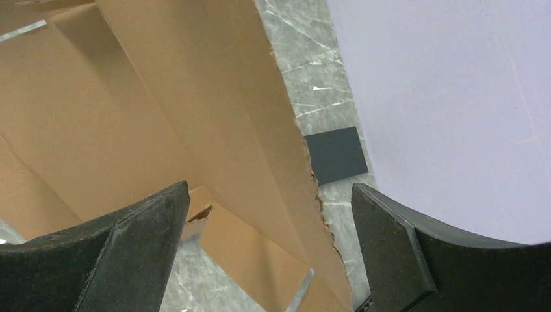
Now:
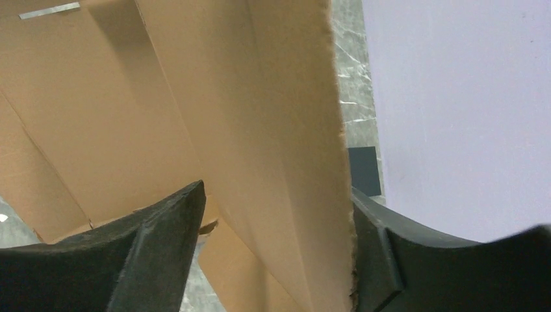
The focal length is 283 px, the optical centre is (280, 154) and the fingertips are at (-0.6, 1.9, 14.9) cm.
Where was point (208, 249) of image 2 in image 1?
[208, 230]
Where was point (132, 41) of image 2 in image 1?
[102, 48]
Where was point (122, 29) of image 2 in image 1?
[91, 39]
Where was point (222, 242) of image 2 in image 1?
[219, 222]
